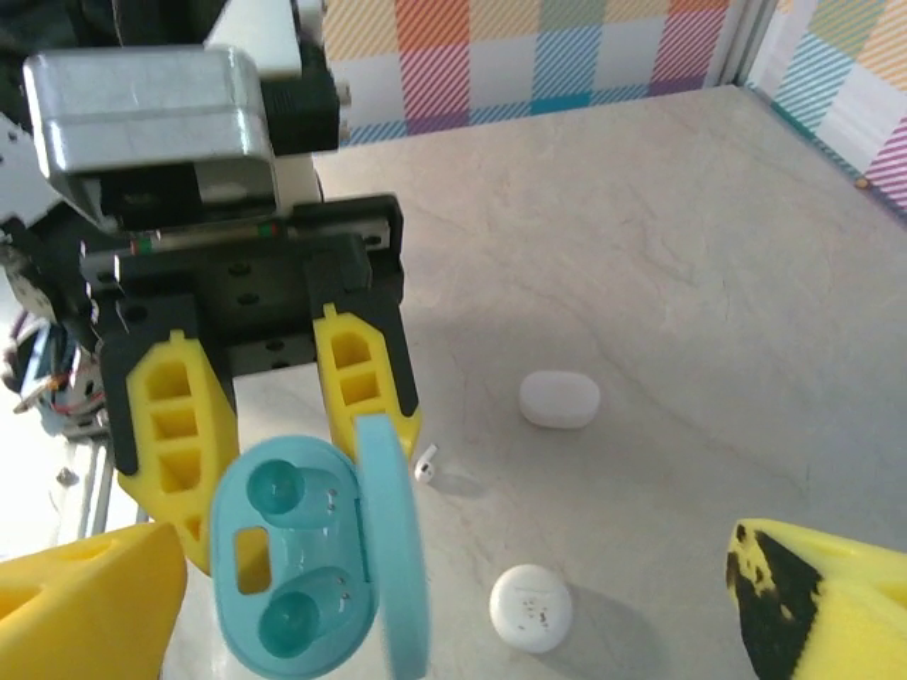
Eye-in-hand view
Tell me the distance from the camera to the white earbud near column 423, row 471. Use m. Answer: 0.406 m or so.
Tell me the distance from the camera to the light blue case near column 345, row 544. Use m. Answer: 0.141 m or so.
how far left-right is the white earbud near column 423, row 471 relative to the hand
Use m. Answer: Estimate: 0.020 m left.
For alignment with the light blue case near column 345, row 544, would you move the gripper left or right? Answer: Left.
